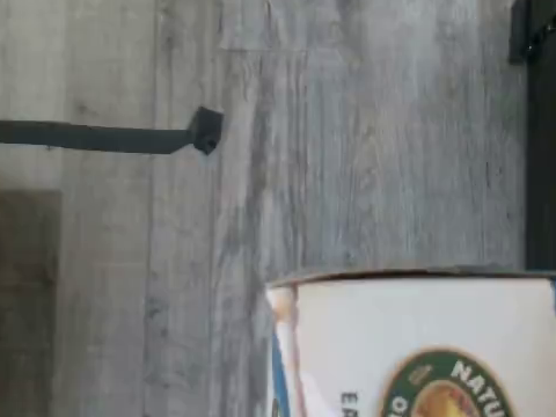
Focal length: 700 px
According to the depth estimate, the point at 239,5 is 21.7 in from the camera.
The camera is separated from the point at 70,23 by 21.6 in.
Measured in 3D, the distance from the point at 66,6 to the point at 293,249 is 10.1 in.
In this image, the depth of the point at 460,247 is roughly 20.6 in.
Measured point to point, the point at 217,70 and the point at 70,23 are 4.7 in apart.
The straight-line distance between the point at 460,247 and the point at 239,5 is 9.9 in.
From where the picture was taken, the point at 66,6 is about 21.7 in away.
